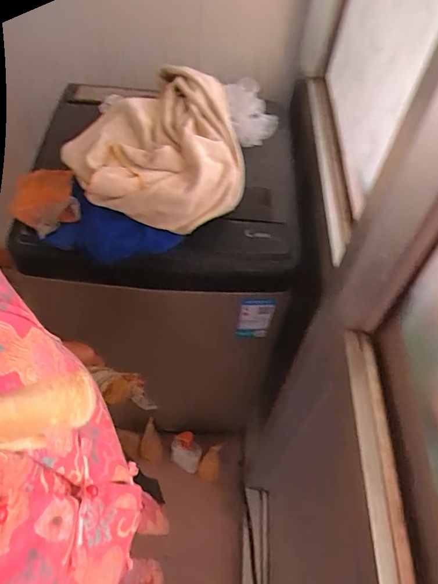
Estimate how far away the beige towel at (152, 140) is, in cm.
78.2
